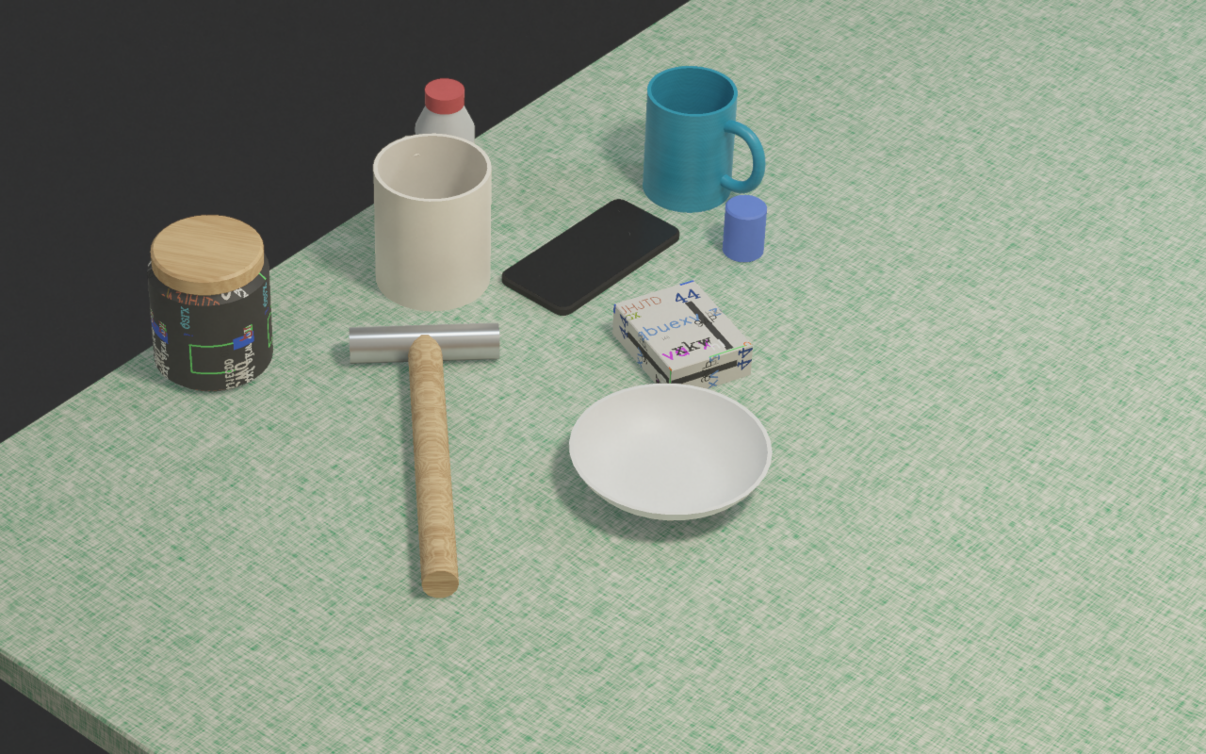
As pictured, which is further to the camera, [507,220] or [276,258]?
[276,258]

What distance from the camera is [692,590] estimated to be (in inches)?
81.87

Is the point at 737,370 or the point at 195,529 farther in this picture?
the point at 737,370

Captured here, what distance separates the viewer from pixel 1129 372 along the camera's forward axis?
2278 mm

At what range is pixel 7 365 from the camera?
3.35m

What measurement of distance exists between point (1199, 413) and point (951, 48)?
0.50 m

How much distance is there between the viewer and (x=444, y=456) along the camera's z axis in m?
2.15

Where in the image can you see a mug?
(432, 221)

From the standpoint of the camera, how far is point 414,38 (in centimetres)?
388.6

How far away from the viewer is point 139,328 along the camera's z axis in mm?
3409

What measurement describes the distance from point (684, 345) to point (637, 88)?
383 mm

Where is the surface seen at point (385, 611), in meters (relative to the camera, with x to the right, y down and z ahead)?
(-0.146, 0.157, 2.054)

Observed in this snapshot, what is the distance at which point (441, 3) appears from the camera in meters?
3.95

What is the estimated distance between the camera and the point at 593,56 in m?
3.87

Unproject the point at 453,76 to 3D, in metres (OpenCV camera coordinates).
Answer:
(-0.186, -0.374, 3.821)

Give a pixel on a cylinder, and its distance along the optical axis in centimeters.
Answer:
(744, 228), 234.8 centimeters

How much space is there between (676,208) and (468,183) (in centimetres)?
18.4

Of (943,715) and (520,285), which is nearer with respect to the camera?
(943,715)

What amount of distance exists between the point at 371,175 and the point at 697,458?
153.8 centimetres
